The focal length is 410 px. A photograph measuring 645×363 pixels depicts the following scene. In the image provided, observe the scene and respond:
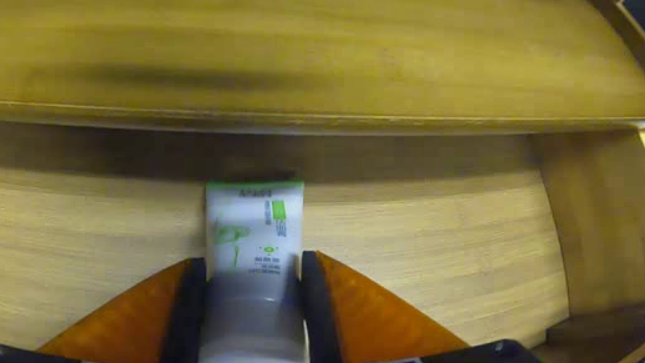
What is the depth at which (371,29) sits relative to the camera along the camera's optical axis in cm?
15.9

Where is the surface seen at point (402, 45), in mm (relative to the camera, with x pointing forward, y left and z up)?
(158, -35, 63)

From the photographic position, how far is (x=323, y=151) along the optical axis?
268mm

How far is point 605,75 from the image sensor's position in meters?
0.198

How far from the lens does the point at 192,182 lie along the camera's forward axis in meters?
0.237

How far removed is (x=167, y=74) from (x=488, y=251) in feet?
0.812

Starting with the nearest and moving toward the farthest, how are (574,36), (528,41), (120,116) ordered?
(120,116)
(528,41)
(574,36)

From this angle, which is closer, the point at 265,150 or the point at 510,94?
the point at 510,94

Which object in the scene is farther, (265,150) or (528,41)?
(265,150)

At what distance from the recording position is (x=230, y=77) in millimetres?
130

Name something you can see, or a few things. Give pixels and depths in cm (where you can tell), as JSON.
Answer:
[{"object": "drawer", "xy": [20, 237], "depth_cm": 19.4}, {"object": "white tube", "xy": [253, 275]}, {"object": "counter", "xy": [220, 25], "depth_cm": 14.0}]

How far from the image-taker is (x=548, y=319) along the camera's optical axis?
0.865 ft

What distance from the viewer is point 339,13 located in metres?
0.160

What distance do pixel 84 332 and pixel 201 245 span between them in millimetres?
137

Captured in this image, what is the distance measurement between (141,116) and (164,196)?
12.2cm

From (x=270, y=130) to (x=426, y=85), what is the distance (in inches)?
2.52

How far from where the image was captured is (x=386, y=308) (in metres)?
0.114

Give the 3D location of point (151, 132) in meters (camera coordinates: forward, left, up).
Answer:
(0.239, 0.107, 0.033)
